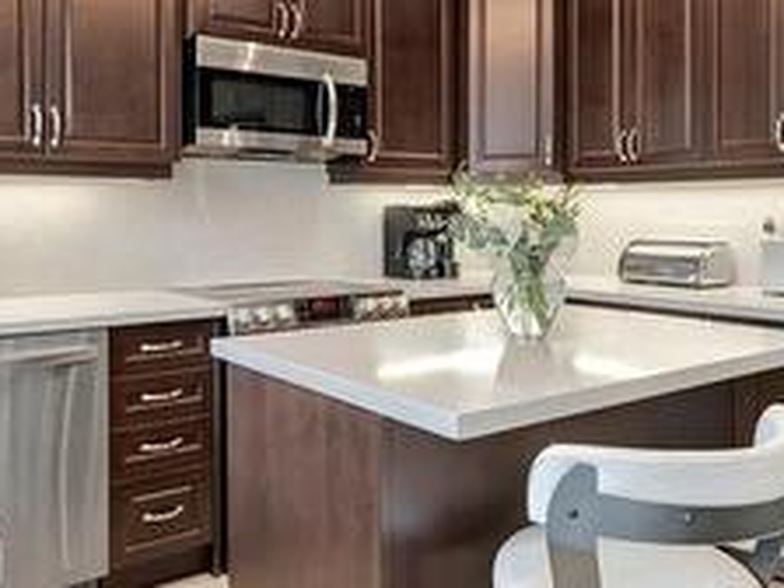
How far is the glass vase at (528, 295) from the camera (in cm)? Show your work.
Edge pixels: (528, 269), (528, 340)
Actual size ~ 16.6 cm
Apparent size = 340 - 269 = 71 px
Focal length ~ 770 px
Depth = focal length * actual size / apparent size = 770 * 16.6 / 71 = 180.0 cm
